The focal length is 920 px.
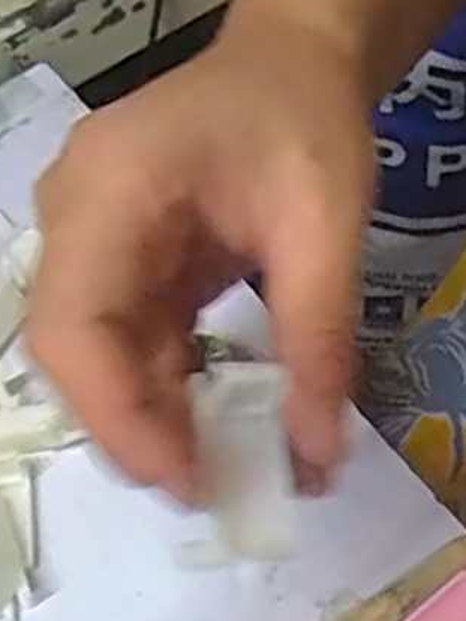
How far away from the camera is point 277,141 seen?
20.8 centimetres

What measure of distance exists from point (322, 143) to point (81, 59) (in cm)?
29.1

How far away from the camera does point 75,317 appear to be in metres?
0.177

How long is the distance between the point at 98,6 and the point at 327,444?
32.8 cm

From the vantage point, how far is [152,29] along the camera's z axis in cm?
48.8

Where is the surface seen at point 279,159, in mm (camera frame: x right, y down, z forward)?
(11, -32, 208)

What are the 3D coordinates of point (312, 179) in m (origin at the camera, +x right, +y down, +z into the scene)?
(0.018, -0.029, 0.210)

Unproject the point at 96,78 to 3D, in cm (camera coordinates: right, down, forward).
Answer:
(-6.7, -11.4, 49.5)

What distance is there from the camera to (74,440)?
34.2 cm

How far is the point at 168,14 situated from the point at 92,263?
1.104ft

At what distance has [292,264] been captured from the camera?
204mm

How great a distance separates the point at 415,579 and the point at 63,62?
12.41 inches

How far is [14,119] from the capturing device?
43.3cm

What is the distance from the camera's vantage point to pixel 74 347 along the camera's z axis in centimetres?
17.7

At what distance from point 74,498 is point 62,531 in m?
0.013

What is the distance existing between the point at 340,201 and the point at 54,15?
0.945 feet

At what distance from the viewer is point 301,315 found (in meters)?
0.200

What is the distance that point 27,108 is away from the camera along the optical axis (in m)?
0.437
